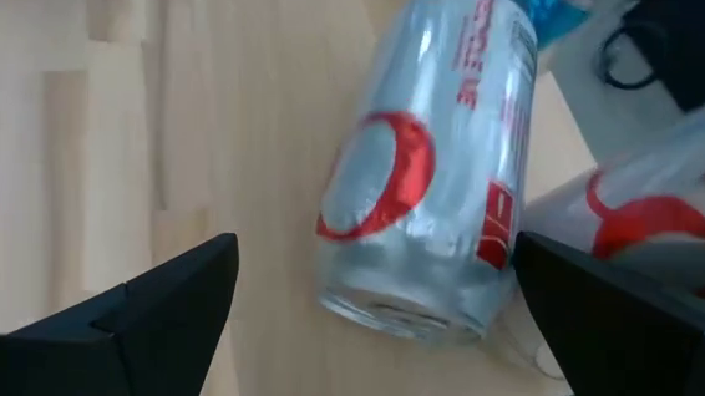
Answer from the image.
For the TCP to aim directly at the red-and-silver can near 416,226, the required in-plane correction is 1 cm right and 1 cm up.
Looking through the camera, the red-and-silver can near 416,226 is about 10 cm away.
